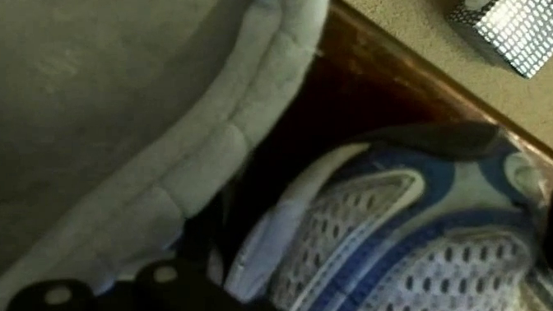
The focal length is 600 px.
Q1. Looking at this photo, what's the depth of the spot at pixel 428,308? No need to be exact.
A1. approximately 136 mm

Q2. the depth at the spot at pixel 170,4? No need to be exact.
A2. approximately 127 mm

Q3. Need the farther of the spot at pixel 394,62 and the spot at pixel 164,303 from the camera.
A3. the spot at pixel 394,62

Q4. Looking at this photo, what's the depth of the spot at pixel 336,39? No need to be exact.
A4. approximately 168 mm

